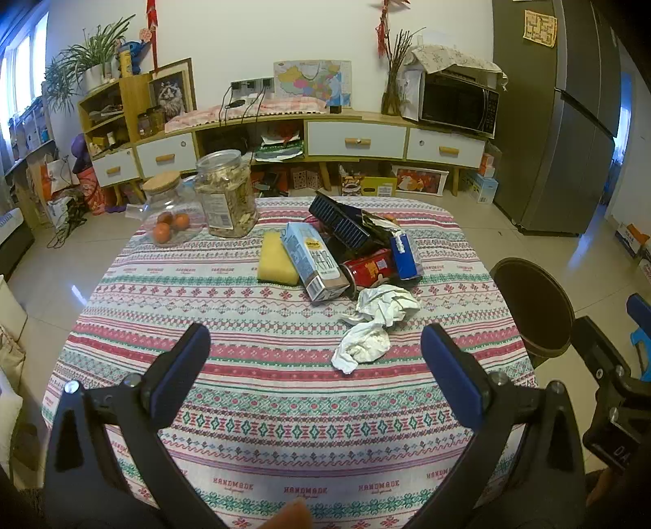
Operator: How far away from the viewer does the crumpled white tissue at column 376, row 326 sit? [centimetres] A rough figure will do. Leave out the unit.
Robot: 26
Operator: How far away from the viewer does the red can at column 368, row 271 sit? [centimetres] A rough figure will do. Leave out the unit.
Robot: 32
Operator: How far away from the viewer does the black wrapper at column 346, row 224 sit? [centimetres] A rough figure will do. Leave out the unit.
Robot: 32
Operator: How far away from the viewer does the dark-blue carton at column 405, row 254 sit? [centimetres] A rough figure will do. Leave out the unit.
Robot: 30
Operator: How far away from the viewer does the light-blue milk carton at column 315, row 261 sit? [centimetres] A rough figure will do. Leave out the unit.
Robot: 32
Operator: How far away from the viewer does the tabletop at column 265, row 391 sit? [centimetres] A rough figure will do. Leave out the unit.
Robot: 24
